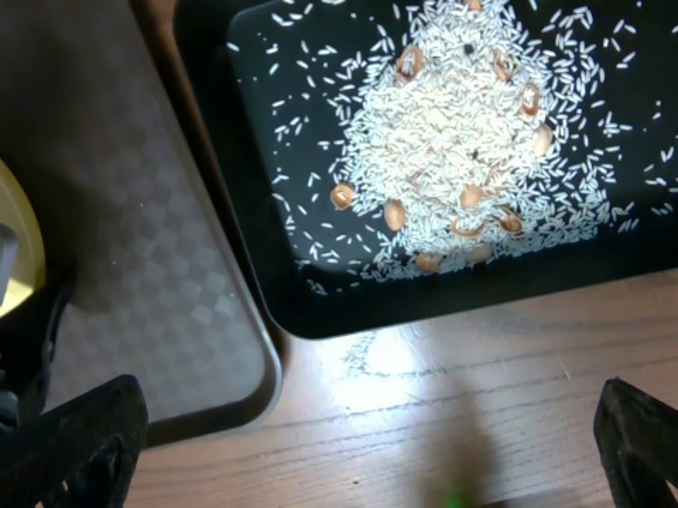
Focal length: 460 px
1. Could you check which is nearer to the camera, the spot at (7, 275) or the spot at (644, 175)?
1: the spot at (7, 275)
2: the spot at (644, 175)
1
2. Could you check which is nearer to the camera, the spot at (521, 421) or the spot at (298, 35)?
1: the spot at (521, 421)
2: the spot at (298, 35)
2
3. In this picture, how far from the camera is the spot at (425, 59)?
1: 23.4 cm
2: 11.4 cm
3: 16.3 cm
4: 33.6 cm
1
